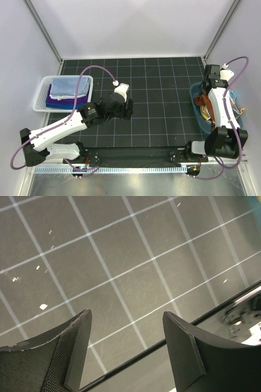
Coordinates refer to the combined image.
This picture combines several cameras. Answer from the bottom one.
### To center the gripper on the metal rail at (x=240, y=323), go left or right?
right

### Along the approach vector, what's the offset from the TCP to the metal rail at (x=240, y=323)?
12.1 centimeters

